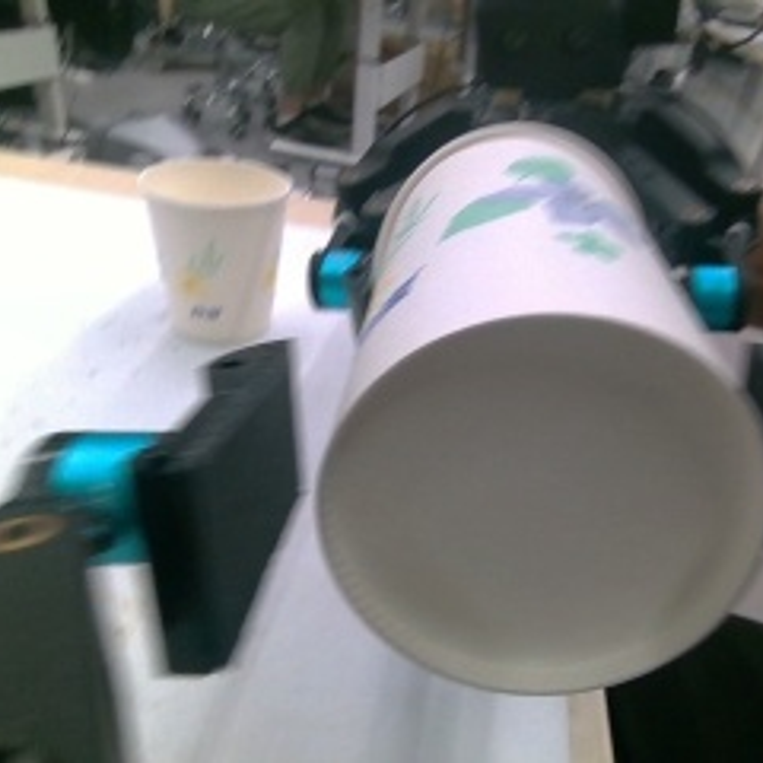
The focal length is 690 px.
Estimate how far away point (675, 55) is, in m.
0.199
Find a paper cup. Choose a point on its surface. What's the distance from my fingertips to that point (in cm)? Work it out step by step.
Where the fingertips would meet: pixel (513, 426), depth ≈ 11.4 cm
Paper cup: pixel (227, 240), depth ≈ 32.9 cm
Ahead = object depth - fingertip depth = 32.9 - 11.4 = 21.5 cm
Right of the fingertips ≈ -11.8 cm
Down from the fingertips ≈ -7.5 cm
Total distance = sqrt(ahead^2 + right^2 + down^2) = sqrt(21.5^2 + (-11.8)^2 + (-7.5)^2) = 25.6 cm
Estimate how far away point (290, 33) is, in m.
2.586
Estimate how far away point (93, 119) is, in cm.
261.6
